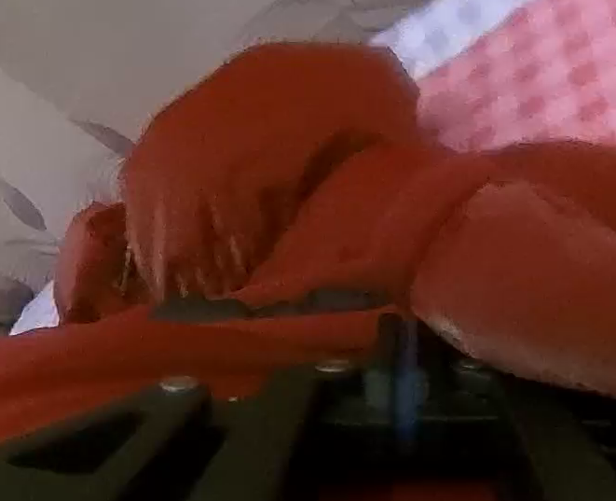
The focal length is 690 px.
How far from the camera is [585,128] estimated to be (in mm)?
217

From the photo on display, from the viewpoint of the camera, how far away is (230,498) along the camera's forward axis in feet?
0.22

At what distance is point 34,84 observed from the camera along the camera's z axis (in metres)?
0.48

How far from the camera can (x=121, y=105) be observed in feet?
1.63

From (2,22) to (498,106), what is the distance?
1.142 ft

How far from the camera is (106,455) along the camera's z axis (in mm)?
80

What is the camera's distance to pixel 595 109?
218 millimetres

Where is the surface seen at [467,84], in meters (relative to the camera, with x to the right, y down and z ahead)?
(0.072, -0.075, 0.304)

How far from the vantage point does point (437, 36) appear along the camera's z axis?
13.86 inches

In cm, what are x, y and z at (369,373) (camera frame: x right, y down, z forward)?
(0.9, 1.8, 10.1)

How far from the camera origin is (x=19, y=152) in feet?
2.08

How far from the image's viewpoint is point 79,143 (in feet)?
1.92

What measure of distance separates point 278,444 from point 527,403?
0.03 m

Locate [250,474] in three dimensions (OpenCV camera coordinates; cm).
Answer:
(-0.7, 2.4, 7.2)
